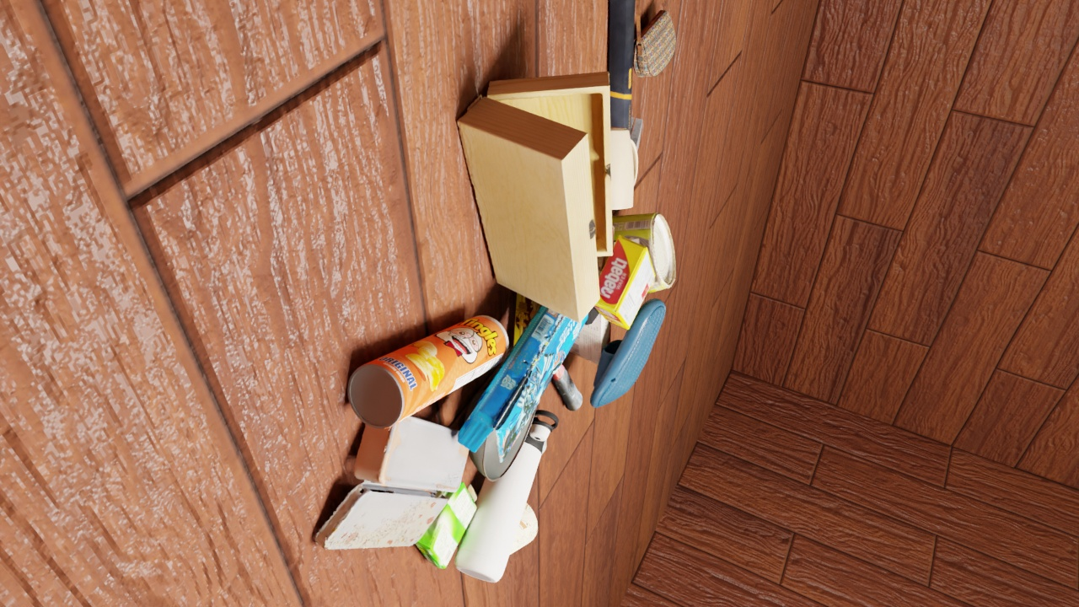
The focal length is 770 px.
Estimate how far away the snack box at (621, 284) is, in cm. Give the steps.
Edge pixels: (643, 246), (608, 321)
Real span parallel to the image plane ≈ 11.2 cm
Apparent span = sqrt((643 - 608)^2 + (321 - 246)^2) = 83 px
Distance from the camera = focal length * real span / apparent span = 770 * 11.2 / 83 = 103.9 cm
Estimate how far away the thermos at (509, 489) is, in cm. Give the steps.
Edge pixels: (540, 410), (476, 579)
Real span parallel to the image plane ≈ 25.0 cm
Apparent span = sqrt((540 - 476)^2 + (579 - 410)^2) = 181 px
Distance from the camera = focal length * real span / apparent span = 770 * 25.0 / 181 = 106.4 cm
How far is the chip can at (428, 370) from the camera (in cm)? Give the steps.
Edge pixels: (351, 407), (505, 327)
Real span parallel to the image plane ≈ 17.8 cm
Apparent span = sqrt((505 - 351)^2 + (407 - 327)^2) = 174 px
Distance from the camera = focal length * real span / apparent span = 770 * 17.8 / 174 = 78.8 cm
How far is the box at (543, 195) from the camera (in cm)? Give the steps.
Edge pixels: (569, 75), (573, 319)
Real span parallel to the image plane ≈ 26.4 cm
Apparent span = sqrt((573 - 569)^2 + (319 - 75)^2) = 244 px
Distance from the camera = focal length * real span / apparent span = 770 * 26.4 / 244 = 83.3 cm
